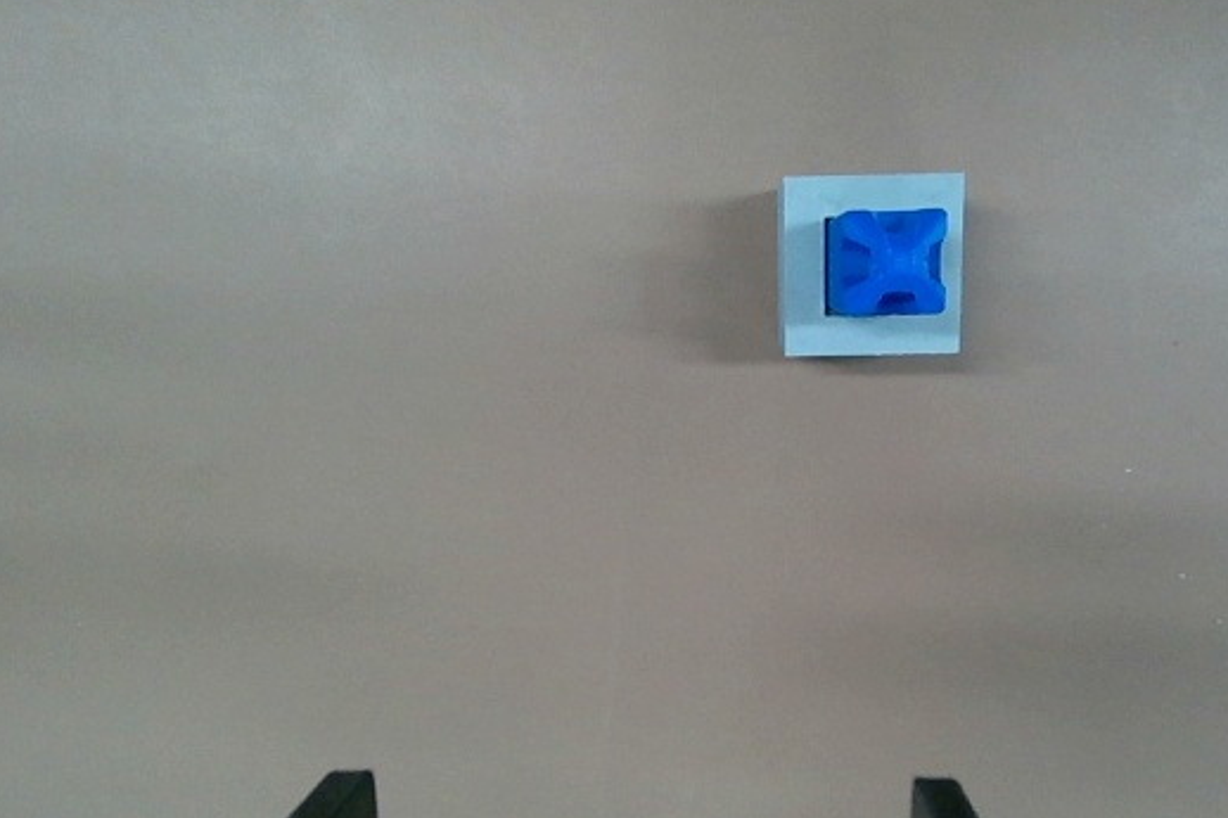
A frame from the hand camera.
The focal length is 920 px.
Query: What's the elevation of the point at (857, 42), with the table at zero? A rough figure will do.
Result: Measured up from the table, the point at (857, 42) is at 0 centimeters.
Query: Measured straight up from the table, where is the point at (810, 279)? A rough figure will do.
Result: Relative to the table, the height of the point at (810, 279) is 8 centimeters.
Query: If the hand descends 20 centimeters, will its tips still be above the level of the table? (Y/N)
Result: Y.
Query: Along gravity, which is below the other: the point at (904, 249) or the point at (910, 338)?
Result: Of the point at (904, 249) and the point at (910, 338), the point at (910, 338) is lower.
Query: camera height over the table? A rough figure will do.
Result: The camera is 55 centimeters above the table.
